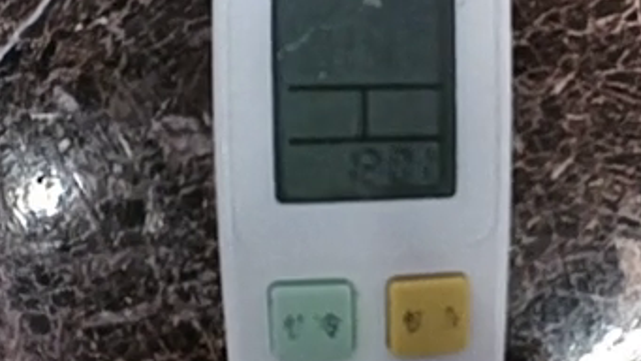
What's the depth to the yellow button at pixel (427, 314)? Use centimeters.
7.7 cm
How much jaw opening does the yellow button at pixel (427, 314) require? Use centimeters.
1.0 cm
Please tell me the depth of the green button at pixel (314, 318) as seen from the camera. Use centimeters.
7.5 cm
